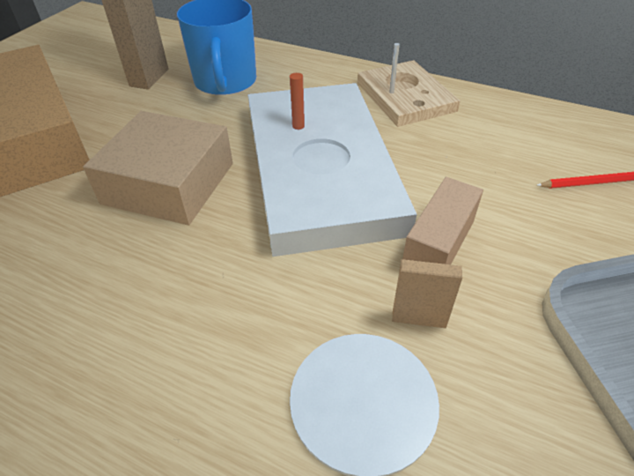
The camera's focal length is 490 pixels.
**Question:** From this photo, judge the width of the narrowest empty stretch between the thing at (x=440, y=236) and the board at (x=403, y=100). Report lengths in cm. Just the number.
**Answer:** 14

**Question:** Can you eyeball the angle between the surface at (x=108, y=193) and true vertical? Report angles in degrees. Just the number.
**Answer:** 0

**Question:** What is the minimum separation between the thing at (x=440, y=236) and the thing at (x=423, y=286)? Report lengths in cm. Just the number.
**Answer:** 3

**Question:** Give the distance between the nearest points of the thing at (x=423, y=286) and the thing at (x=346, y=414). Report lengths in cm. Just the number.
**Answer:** 2

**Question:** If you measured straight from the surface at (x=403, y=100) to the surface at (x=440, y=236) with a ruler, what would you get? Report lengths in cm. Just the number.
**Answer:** 24

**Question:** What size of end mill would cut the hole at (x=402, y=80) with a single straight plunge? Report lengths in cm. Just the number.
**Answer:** 4

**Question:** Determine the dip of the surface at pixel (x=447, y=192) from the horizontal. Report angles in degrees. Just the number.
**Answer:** 0

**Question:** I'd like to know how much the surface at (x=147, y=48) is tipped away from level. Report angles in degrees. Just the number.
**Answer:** 90

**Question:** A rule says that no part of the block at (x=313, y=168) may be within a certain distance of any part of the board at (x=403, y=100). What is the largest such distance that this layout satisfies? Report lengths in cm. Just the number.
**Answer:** 2

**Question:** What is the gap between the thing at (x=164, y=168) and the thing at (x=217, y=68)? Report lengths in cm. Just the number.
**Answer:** 8

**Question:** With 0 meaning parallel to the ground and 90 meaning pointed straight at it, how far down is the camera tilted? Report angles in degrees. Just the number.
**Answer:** 47

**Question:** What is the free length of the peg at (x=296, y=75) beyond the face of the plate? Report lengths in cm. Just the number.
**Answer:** 5

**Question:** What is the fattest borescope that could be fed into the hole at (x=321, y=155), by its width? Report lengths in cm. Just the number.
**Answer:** 5

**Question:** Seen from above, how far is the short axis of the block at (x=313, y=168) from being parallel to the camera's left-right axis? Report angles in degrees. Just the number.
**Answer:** 9

